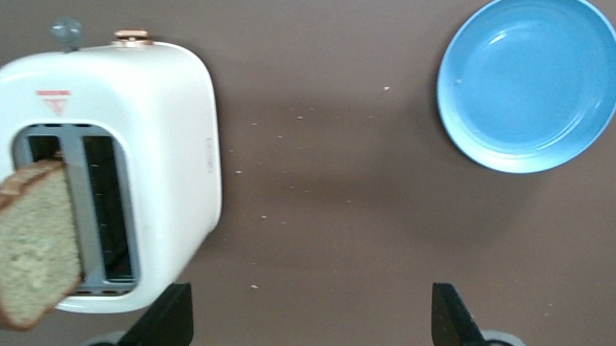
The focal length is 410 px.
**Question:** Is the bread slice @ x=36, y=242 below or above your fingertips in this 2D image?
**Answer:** above

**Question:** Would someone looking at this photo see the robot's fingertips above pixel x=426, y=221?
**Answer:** no

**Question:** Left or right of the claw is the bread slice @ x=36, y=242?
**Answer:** left

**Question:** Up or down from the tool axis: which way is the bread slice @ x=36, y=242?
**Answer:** down

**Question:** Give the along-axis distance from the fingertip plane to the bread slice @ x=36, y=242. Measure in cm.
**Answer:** about 12.8 cm

